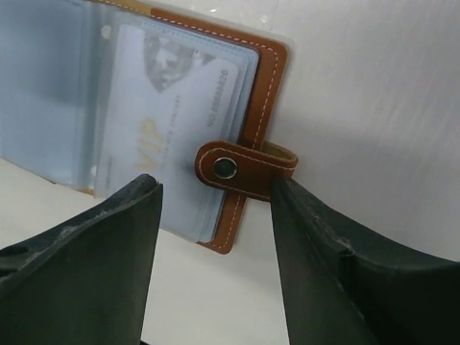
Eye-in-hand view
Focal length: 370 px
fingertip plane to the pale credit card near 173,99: 1.1 inches
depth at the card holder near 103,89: 6.5 inches
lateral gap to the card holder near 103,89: Left: 2.2 inches
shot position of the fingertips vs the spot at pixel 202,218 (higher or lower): Higher
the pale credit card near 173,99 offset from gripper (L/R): Left: 0.8 inches
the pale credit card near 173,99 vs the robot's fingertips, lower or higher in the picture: Higher
